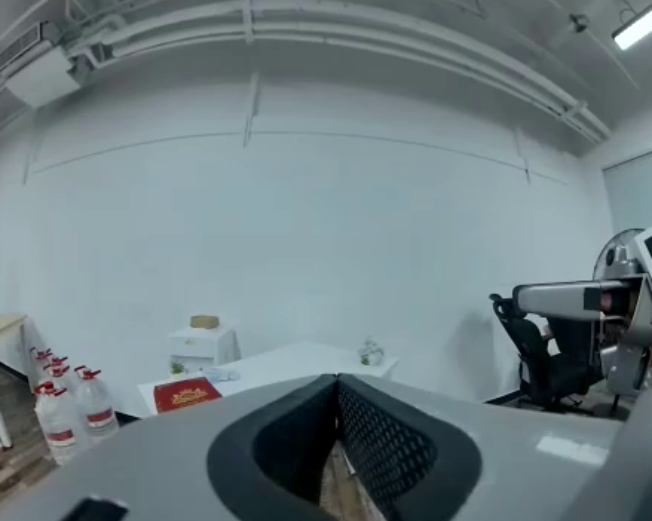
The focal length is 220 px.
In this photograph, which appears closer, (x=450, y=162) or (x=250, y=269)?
(x=250, y=269)

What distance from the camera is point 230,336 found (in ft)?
4.202

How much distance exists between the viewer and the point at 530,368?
113.8 cm

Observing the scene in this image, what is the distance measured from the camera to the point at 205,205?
4.528 ft

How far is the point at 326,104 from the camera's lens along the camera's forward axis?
1.522 m

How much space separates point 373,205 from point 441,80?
155.5 centimetres

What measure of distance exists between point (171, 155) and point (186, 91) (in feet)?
1.963

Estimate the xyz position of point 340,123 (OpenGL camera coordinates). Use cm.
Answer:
(10.0, 100.7, -150.2)

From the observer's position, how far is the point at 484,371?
1505 mm

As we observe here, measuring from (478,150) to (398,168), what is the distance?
86.7 centimetres

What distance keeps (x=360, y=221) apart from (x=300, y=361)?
0.935 meters

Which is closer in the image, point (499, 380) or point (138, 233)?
point (138, 233)

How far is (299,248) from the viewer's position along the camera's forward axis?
1421 millimetres

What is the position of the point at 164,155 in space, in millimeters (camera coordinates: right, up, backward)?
(-1184, 764, -1369)

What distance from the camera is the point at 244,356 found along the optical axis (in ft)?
4.422

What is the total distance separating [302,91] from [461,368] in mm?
2508

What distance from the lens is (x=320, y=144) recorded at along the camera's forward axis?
147.6cm

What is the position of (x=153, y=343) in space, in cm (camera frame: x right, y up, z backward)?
(-118.3, -56.3, -129.0)

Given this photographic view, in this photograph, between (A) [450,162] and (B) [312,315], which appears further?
(A) [450,162]

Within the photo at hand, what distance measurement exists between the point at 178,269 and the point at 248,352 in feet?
2.318

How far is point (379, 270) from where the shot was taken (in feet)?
4.792
